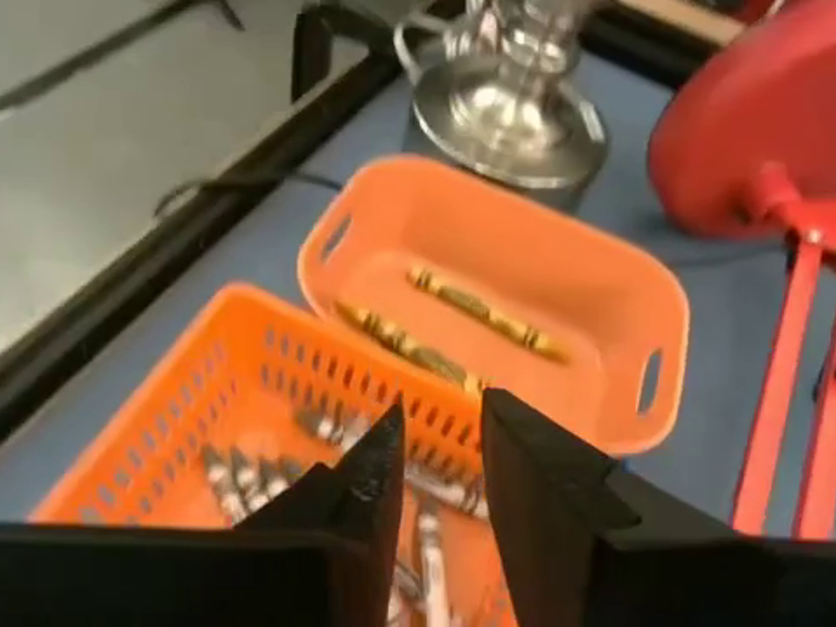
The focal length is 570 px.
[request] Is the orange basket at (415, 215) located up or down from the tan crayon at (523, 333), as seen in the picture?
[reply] up
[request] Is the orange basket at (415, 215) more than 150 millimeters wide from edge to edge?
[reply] No.
